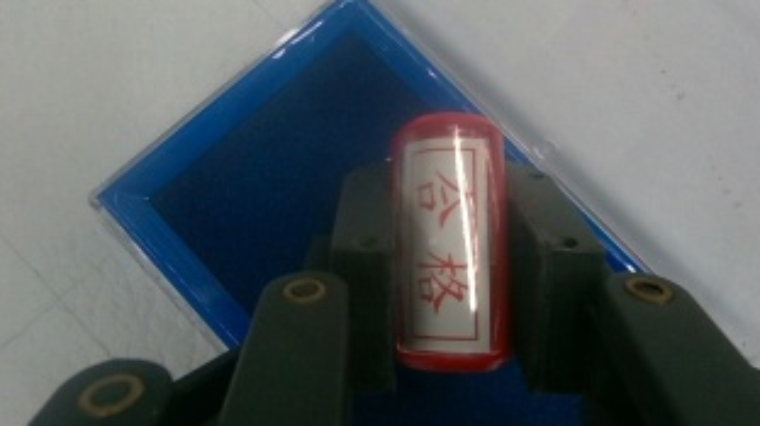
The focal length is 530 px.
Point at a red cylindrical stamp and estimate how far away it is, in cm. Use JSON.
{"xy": [449, 147], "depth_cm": 9.1}
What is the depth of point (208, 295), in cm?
12.0
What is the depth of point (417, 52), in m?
0.14
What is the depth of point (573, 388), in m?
0.08
